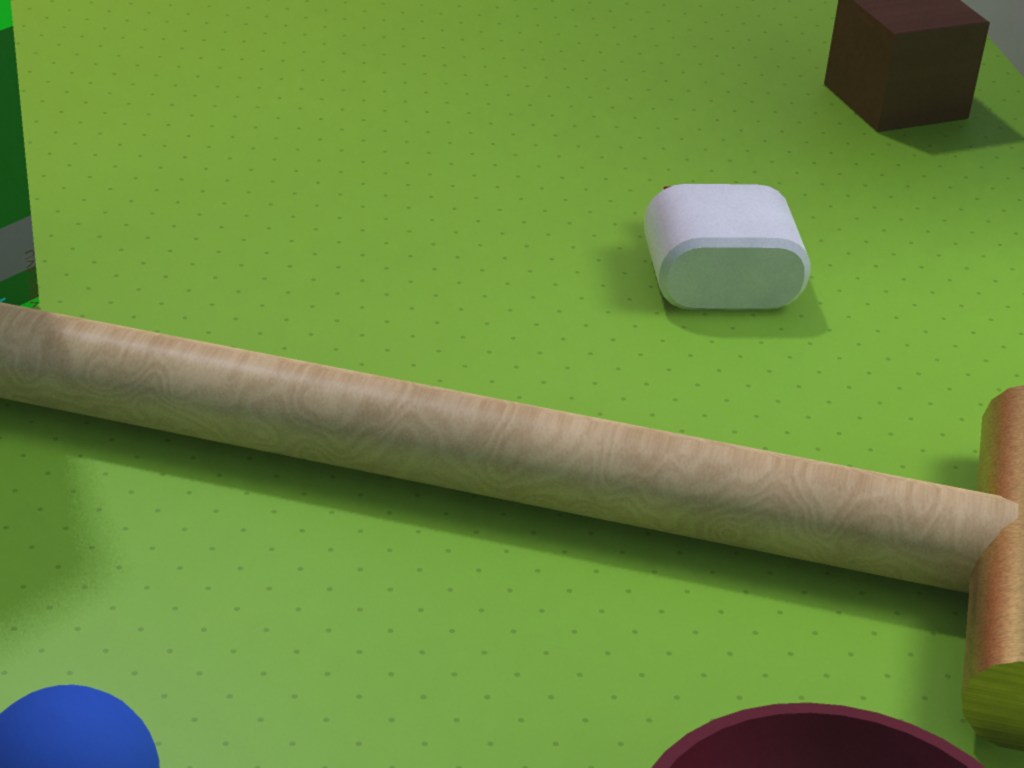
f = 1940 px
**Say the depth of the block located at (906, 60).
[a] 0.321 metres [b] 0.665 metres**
b

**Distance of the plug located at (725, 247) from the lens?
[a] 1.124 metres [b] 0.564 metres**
b

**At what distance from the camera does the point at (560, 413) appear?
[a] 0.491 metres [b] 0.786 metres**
a

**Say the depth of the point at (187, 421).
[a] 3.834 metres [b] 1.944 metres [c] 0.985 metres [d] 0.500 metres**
d

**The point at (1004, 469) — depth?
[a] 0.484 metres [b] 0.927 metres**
a

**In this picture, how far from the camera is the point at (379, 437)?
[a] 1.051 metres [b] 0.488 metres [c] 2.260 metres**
b

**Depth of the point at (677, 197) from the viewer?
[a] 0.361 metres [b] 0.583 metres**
b

